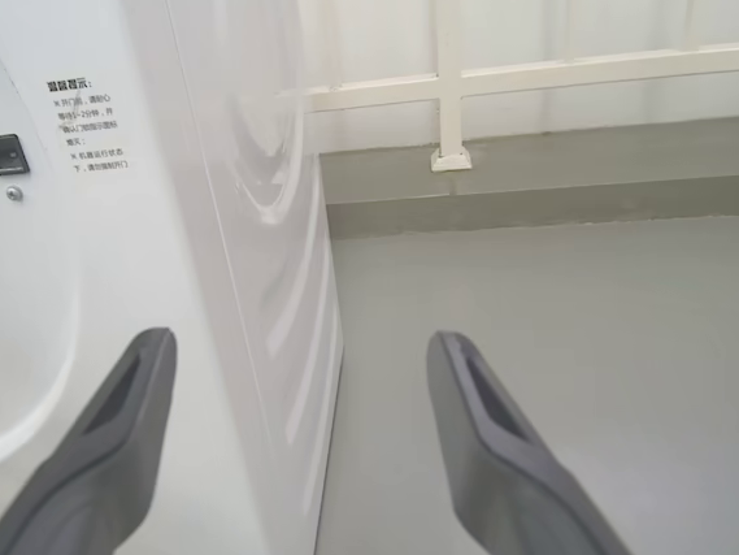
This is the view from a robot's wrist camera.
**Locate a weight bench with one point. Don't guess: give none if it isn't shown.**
none

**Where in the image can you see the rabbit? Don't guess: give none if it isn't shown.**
none

